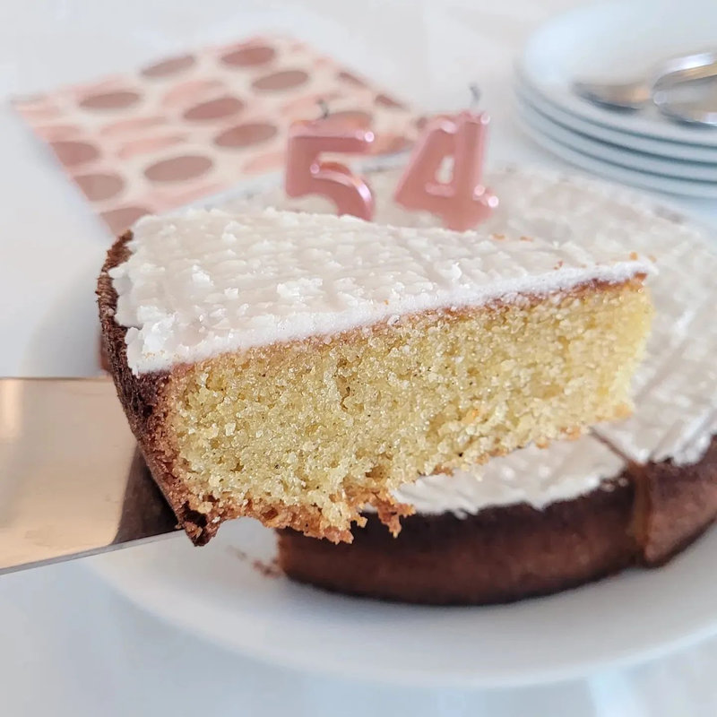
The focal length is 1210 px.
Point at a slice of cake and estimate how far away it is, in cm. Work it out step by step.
Position in the image: (354, 358)
Edges: (112, 371), (645, 335)
Size in the image = √((645 − 112)² + (371 − 335)²) = 534 px
Physical size ≈ 12.2 cm
Depth = focal length × physical size / size in the image = 1210 × 12.2 / 534 = 27.6 cm
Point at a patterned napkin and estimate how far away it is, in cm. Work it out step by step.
Position in the image: (203, 122)
Edges: (53, 151), (404, 104)
Size in the image = √((404 − 53)² + (151 − 104)²) = 354 px
Physical size ≈ 13.8 cm
Depth = focal length × physical size / size in the image = 1210 × 13.8 / 354 = 47.2 cm
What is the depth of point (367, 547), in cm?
27.4
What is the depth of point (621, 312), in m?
0.298
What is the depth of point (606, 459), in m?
0.286
